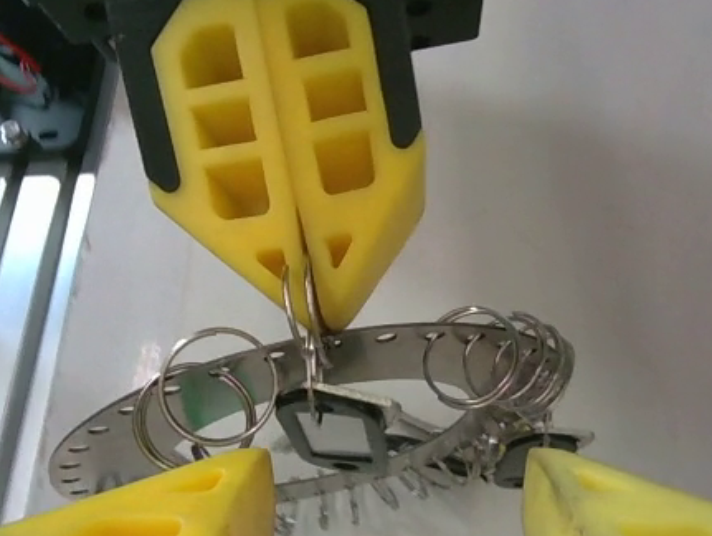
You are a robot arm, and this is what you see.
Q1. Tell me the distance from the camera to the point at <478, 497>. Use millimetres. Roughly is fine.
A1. 263 mm

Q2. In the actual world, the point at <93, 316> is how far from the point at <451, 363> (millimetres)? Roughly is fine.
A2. 229 mm

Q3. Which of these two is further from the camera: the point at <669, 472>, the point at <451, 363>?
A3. the point at <669, 472>

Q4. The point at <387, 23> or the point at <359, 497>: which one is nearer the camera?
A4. the point at <387, 23>

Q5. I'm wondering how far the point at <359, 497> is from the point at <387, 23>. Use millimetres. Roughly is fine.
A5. 204 mm

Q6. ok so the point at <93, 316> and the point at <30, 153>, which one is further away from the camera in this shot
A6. the point at <30, 153>

